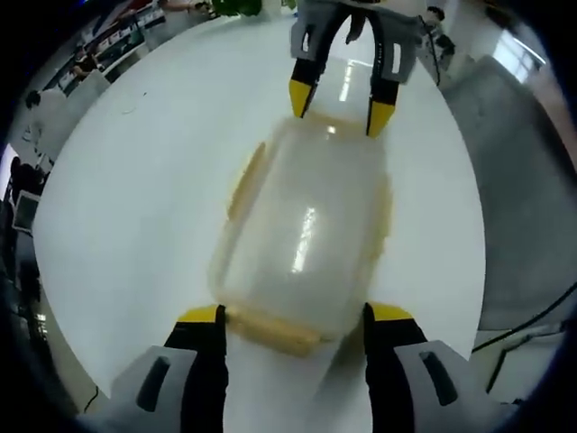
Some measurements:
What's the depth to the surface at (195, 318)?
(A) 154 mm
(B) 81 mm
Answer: B
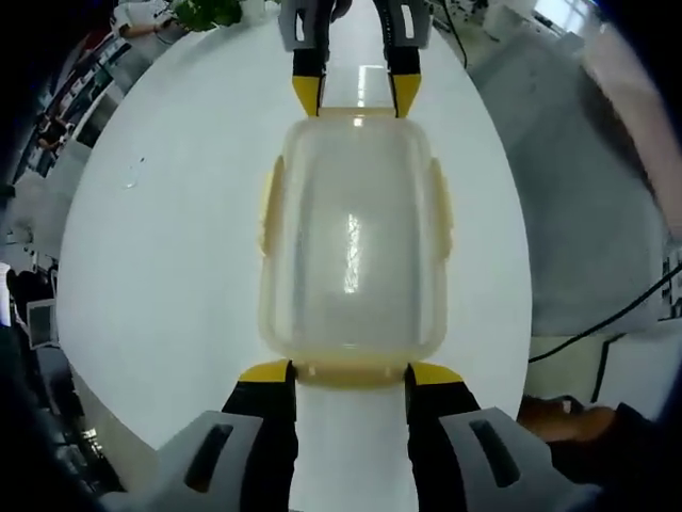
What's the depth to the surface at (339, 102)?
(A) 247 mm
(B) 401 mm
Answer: A
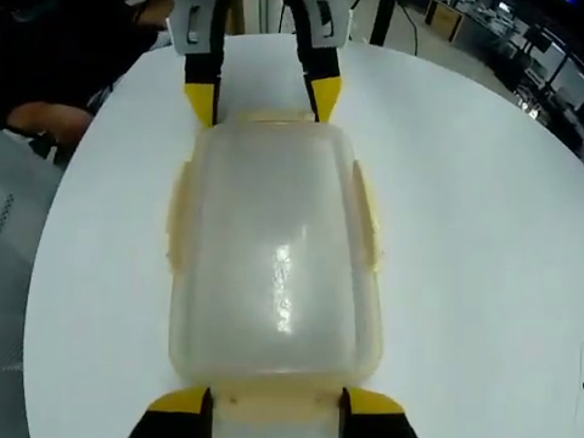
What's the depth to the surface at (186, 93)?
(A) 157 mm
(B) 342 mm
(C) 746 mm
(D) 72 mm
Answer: A
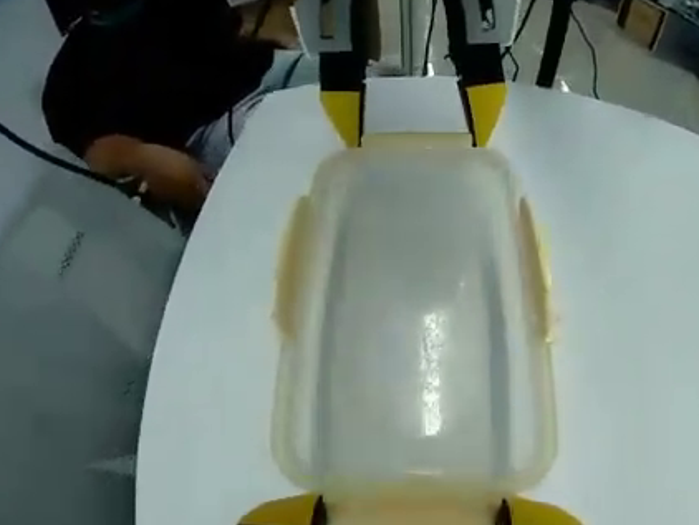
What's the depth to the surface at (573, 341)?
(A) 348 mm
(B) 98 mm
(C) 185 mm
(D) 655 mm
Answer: C
